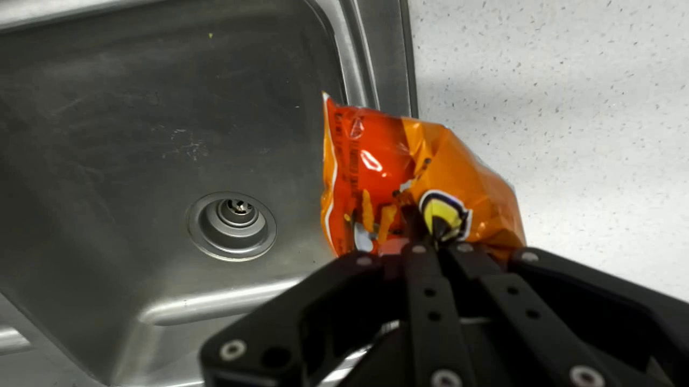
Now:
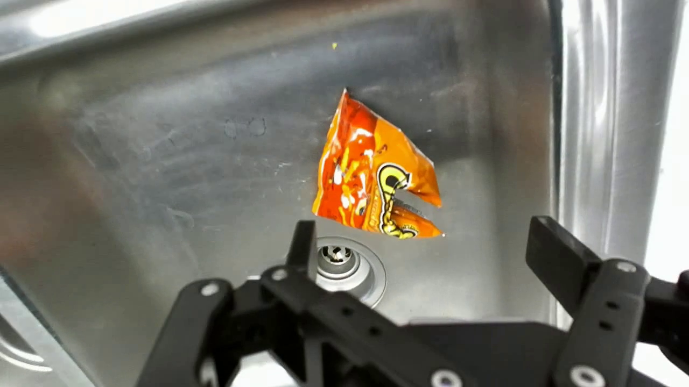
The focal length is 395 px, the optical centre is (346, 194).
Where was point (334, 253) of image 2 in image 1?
[237, 206]
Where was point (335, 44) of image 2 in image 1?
[210, 34]
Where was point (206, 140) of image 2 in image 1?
[108, 108]
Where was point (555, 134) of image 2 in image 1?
hidden
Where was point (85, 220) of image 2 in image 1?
[0, 174]
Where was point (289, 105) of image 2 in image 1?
[178, 81]
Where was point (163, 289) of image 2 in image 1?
[79, 237]
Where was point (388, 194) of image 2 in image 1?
moved
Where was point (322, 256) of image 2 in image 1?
[227, 207]
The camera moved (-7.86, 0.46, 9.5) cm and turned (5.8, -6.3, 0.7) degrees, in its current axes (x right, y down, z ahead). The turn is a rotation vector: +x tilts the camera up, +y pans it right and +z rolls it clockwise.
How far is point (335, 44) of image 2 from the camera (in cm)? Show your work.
In image 1: (210, 34)
Lens distortion: small
Corrected for the turn = (210, 34) rotated by (-5.8, 6.3, -0.7) degrees = (259, 84)
Parallax in x = 259 - 335 = -76 px
Pixels from centre = 259 - 346 = -87 px
Depth = (focal length * move right - pixels from centre * move ahead) / parallax = (395 * (-7.86) - (-87) * 9.5) / (-76) = (-3104.7 - (-826.5)) / (-76) = -2278.2 / (-76) = 30.0 cm
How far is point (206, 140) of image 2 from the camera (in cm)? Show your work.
In image 1: (108, 108)
Lens distortion: small
Corrected for the turn = (108, 108) rotated by (-5.8, 6.3, -0.7) degrees = (166, 155)
Parallax in x = 166 - 206 = -40 px
Pixels from centre = 166 - 346 = -180 px
Depth = (focal length * move right - pixels from centre * move ahead) / parallax = (395 * (-7.86) - (-180) * 9.5) / (-40) = (-3104.7 - (-1710)) / (-40) = -1394.7 / (-40) = 34.9 cm
